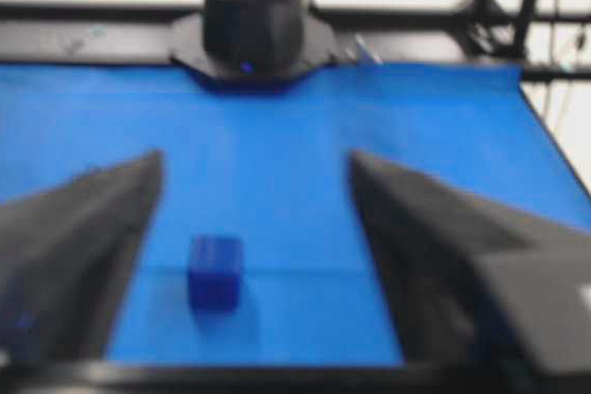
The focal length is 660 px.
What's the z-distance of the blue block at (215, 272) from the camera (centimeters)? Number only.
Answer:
47.3
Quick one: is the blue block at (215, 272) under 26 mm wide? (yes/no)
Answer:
no
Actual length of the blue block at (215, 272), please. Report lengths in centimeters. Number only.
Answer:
5.6
